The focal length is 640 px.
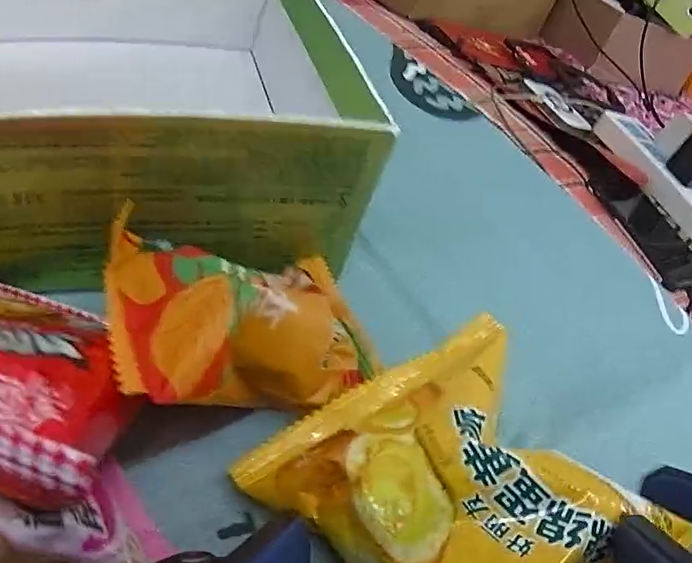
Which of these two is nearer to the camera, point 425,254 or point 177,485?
point 177,485

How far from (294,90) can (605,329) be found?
179 millimetres

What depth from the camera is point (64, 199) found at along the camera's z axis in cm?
17.4

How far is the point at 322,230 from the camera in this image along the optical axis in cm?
21.8

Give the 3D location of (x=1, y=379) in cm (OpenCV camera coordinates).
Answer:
(-6.4, 1.5, 10.6)

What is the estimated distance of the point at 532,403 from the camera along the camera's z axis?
22.5 centimetres

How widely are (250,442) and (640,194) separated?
0.531m

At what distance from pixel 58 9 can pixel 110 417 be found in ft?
0.917

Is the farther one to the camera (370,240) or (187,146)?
(370,240)

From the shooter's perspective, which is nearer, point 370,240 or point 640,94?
point 370,240

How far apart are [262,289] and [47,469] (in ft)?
0.255

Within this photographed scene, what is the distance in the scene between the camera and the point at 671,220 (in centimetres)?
58.3

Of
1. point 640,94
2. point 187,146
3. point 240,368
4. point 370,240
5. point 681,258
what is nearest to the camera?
point 240,368

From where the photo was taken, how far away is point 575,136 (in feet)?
2.102

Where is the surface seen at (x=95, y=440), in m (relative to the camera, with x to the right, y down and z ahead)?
(-0.050, 0.029, 0.117)

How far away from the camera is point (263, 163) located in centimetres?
19.0

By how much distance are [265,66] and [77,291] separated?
0.608ft

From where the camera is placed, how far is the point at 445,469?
13.8cm

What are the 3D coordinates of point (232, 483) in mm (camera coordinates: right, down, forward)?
(-33, 54, 170)

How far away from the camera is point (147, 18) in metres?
0.333

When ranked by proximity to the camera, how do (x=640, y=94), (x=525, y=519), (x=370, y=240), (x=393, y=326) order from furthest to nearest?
(x=640, y=94)
(x=370, y=240)
(x=393, y=326)
(x=525, y=519)

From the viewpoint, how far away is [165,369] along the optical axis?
0.139 metres

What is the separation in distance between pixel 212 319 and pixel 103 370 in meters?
0.030
